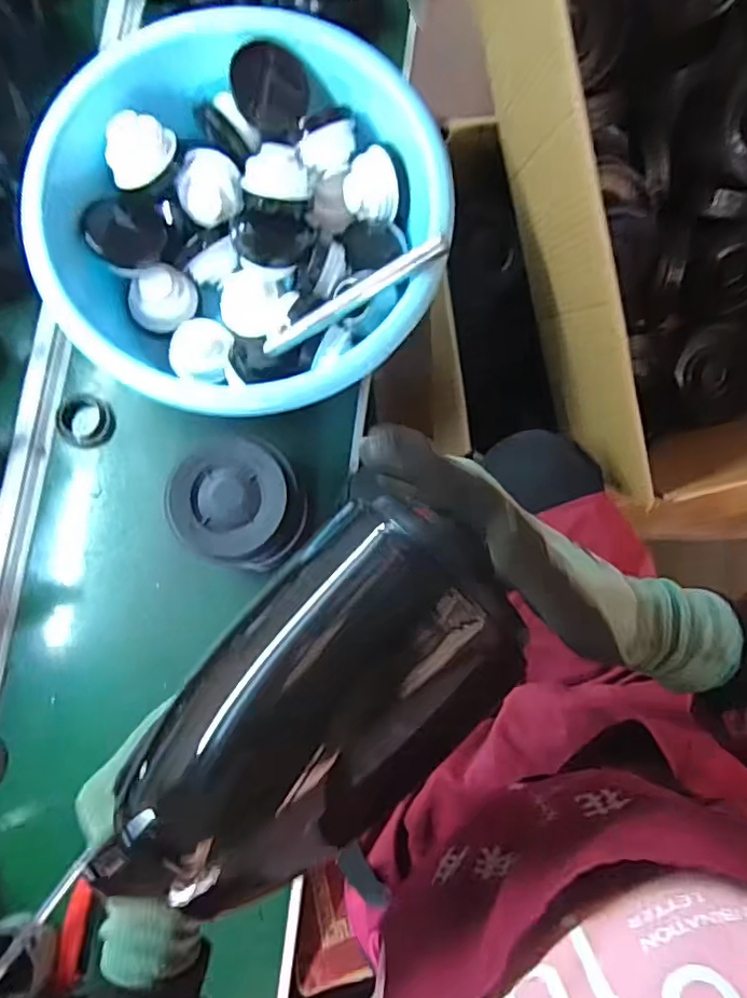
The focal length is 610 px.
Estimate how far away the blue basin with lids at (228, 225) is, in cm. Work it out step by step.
Opposite edges: (18, 206), (454, 206)
Actual size ≈ 44.6 cm
Apparent size = 454 - 18 = 436 px
Distance from the camera = focal length × actual size / apparent size = 610 × 44.6 / 436 = 62.4 cm
